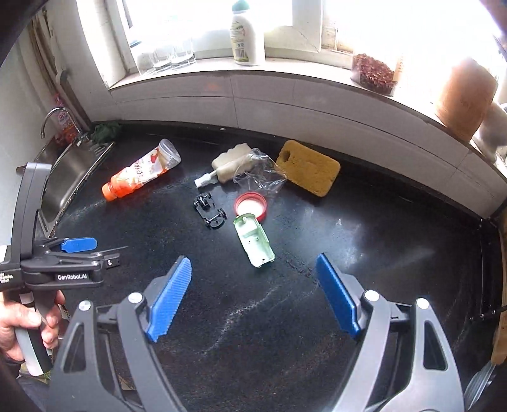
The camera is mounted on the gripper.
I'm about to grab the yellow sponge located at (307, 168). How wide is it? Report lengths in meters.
0.065m or so.
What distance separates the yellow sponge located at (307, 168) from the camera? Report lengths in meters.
Close to 0.310m.
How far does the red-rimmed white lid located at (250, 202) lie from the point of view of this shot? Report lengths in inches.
I'd say 12.8in.
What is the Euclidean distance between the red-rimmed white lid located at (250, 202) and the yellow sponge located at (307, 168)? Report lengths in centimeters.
Roughly 11.0cm.
